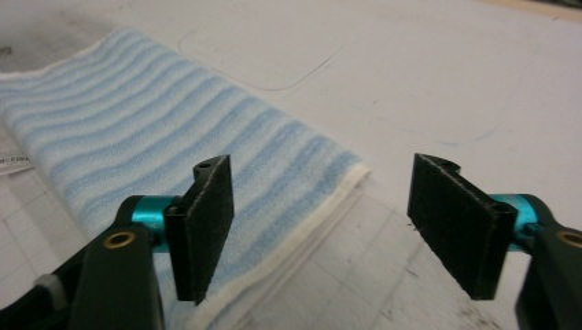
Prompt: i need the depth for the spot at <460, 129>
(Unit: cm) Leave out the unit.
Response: 19.4

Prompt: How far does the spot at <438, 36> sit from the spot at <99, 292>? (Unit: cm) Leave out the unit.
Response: 30.0

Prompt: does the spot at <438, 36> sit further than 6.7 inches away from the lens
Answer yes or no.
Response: yes

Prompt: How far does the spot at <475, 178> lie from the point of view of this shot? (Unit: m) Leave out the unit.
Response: 0.171

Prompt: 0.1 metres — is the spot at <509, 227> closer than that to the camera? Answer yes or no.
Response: yes

